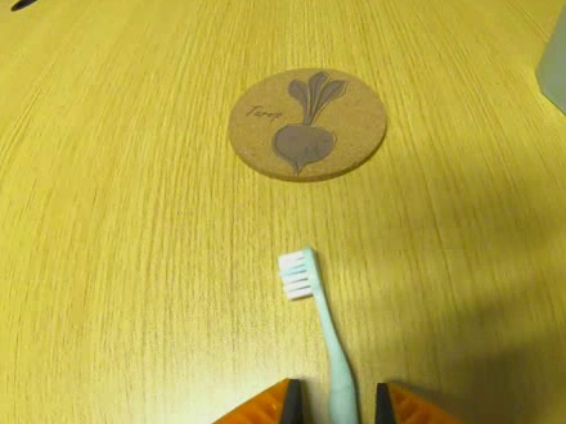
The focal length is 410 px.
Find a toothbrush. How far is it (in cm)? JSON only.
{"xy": [296, 265], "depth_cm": 16.6}
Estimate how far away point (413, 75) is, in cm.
23.6
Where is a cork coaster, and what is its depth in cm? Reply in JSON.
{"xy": [308, 117], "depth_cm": 21.3}
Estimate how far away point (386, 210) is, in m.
0.188
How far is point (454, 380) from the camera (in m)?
0.149
